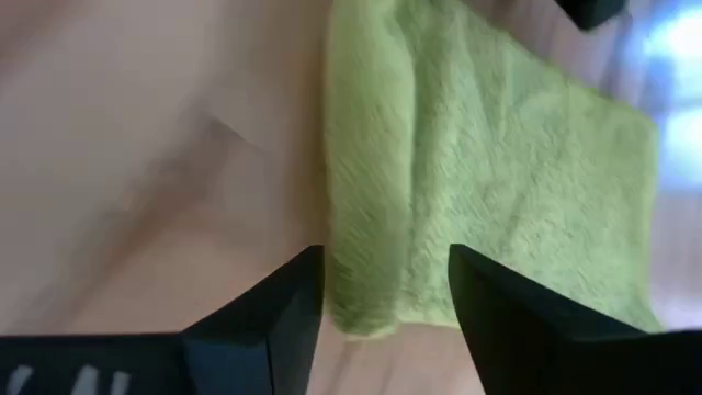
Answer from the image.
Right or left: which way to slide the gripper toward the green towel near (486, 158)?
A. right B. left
A
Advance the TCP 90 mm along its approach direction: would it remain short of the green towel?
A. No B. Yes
A
